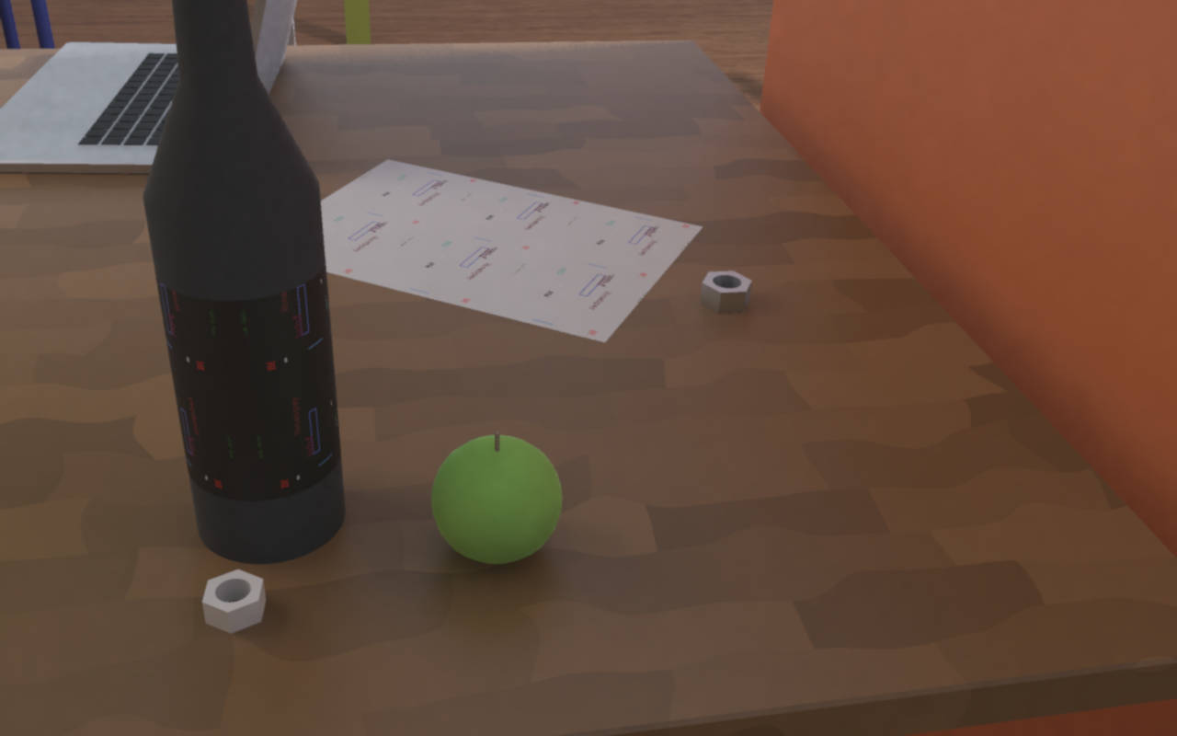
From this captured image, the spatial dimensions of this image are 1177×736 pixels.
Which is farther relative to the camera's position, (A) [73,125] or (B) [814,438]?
(A) [73,125]

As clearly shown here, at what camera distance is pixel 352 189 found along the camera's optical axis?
0.993m

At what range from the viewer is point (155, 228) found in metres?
0.506

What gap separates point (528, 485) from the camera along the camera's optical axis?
56.9cm

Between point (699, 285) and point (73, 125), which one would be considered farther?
point (73, 125)

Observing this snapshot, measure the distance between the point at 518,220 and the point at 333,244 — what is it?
0.150 m

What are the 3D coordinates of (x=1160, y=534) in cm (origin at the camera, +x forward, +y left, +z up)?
(79.2, -38.5, -11.2)

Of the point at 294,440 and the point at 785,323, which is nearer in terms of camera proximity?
the point at 294,440

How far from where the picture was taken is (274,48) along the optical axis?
112.4 cm

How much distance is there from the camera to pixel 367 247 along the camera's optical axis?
899 mm

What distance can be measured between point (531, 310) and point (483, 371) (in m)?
0.087

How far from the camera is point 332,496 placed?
599mm

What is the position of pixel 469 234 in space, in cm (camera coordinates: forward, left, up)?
(92.8, 9.4, 10.6)

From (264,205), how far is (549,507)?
19.7 centimetres

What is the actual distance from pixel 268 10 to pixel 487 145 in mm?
227

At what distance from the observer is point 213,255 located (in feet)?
1.642

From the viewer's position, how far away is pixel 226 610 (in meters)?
0.543
